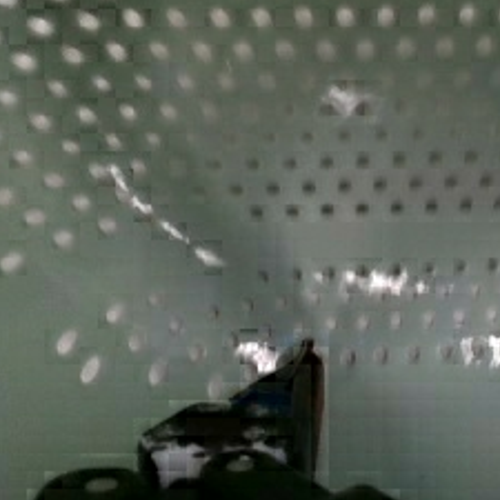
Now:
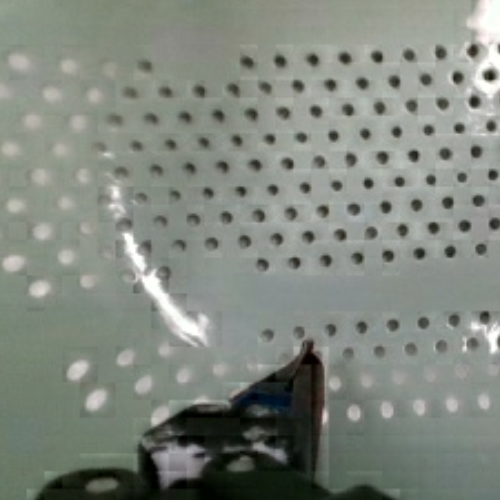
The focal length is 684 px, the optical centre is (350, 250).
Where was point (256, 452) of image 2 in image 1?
on the gripper
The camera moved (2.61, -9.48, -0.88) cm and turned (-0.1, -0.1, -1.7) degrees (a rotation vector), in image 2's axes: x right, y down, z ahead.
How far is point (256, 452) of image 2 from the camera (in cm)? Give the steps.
Same point in image 1: it moves with the camera, so can't triangulate
Depth by eye ≈ 10.6 cm
